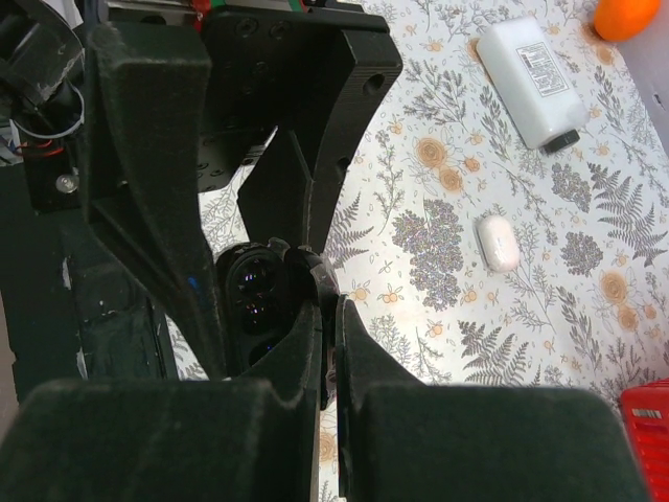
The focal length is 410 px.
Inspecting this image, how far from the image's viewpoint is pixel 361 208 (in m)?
0.465

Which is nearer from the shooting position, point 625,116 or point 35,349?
point 35,349

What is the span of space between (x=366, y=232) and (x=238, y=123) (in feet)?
1.074

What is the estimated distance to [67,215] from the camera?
1.307 ft

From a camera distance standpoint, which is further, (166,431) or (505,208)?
(505,208)

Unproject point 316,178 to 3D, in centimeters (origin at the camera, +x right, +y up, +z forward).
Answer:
(-0.6, 2.7, 14.2)

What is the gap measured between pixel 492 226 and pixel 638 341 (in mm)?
241

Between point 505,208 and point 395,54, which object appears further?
point 505,208

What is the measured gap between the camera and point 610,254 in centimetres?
52.5

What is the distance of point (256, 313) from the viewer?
147 mm

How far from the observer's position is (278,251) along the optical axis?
149mm

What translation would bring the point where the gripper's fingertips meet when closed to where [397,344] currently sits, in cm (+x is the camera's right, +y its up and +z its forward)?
(6.8, -7.6, 28.9)

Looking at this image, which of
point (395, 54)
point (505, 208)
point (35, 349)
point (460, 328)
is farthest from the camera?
point (505, 208)

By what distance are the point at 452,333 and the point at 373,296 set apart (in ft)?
0.320

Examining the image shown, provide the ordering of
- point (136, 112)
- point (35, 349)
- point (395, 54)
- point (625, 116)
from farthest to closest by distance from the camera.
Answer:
point (625, 116)
point (35, 349)
point (395, 54)
point (136, 112)

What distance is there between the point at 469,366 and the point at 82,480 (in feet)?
1.522

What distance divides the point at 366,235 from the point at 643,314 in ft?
1.223

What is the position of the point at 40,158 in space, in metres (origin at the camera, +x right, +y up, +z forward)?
(-0.289, 0.095, 0.398)

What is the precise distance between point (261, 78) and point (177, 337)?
1.079 feet

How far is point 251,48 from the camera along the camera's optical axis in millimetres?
109

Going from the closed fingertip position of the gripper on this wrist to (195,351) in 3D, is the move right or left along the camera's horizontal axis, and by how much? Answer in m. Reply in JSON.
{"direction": "left", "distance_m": 0.051}

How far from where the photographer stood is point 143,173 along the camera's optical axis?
0.103 metres

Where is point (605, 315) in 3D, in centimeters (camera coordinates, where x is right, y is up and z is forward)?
(33.5, -7.4, 50.2)

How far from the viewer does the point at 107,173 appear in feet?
0.418

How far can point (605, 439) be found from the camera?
0.104ft

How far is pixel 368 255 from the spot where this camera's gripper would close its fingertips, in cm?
30.8

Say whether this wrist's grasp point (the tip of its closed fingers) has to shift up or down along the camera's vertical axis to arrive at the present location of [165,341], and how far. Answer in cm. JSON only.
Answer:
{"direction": "down", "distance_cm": 6.3}
